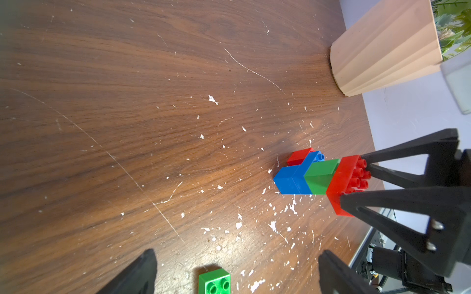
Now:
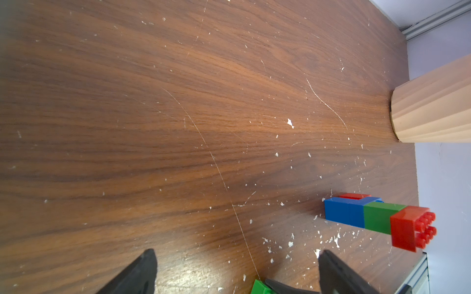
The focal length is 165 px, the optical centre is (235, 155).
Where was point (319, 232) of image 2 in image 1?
[270, 205]
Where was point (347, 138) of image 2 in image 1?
[286, 103]
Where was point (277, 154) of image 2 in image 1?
[202, 136]
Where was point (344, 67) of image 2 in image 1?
[270, 29]
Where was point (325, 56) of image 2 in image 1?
[245, 21]
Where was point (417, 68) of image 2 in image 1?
[351, 21]
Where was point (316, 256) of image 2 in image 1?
[272, 227]
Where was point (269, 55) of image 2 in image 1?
[170, 29]
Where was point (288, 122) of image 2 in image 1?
[210, 99]
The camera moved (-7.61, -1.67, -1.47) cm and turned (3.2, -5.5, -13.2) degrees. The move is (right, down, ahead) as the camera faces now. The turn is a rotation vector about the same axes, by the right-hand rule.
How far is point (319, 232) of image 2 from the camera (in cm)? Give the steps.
Match in image 1: (270, 205)
Lens distortion: small, but non-square pixels can throw off triangulation
Depth by eye ≈ 27.3 cm
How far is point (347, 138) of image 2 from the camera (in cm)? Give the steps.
Match in image 1: (286, 103)
Lens distortion: small
With the camera's turn undone = (286, 103) rotated by (-3.2, 5.5, 13.2) degrees = (313, 126)
Shift in x = 313 - 347 = -34 px
Pixels from centre = 313 - 235 = 78 px
Depth = (focal length × move right - pixels from centre × move ahead) / shift = (165 × (-7.61) - 78 × (-1.47)) / (-34) = (-1255.65 - (-114.66)) / (-34) = -1140.99 / (-34) = 33.6 cm
